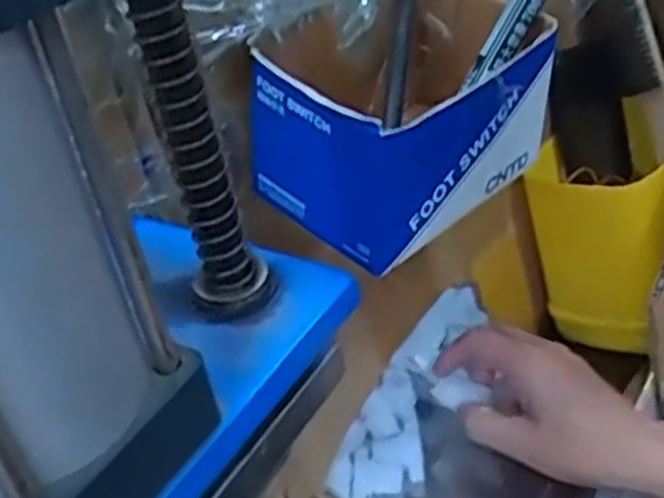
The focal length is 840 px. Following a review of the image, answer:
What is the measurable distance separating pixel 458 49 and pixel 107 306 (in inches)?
9.88

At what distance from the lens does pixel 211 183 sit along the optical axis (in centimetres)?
29.2

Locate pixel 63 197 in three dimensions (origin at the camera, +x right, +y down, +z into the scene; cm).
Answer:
(-6.7, -1.3, 21.2)

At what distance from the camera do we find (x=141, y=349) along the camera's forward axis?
0.812 feet

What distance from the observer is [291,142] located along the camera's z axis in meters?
0.345

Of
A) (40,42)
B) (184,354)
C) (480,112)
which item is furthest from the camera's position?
(480,112)

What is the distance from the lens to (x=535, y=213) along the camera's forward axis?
0.534 metres

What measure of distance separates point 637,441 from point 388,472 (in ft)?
0.488

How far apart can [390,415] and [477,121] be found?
258 millimetres

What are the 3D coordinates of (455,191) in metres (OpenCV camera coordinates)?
(0.053, -0.025, 0.356)

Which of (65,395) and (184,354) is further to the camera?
(184,354)

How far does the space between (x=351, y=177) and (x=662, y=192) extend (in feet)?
0.882

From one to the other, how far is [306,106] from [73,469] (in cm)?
15.9

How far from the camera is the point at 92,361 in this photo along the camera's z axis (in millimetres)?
233

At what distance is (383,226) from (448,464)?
0.287m

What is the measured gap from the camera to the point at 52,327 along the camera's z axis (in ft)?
0.724

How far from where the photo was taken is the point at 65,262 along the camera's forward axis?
218 millimetres

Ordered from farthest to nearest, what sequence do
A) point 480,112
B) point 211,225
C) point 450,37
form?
point 450,37
point 480,112
point 211,225

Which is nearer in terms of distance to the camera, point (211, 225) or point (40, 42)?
point (40, 42)

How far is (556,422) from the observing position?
0.456m

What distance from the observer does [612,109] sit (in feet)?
2.005

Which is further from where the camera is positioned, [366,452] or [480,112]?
[366,452]

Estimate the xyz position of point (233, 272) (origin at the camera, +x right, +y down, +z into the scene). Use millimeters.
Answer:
(-37, 9, 317)
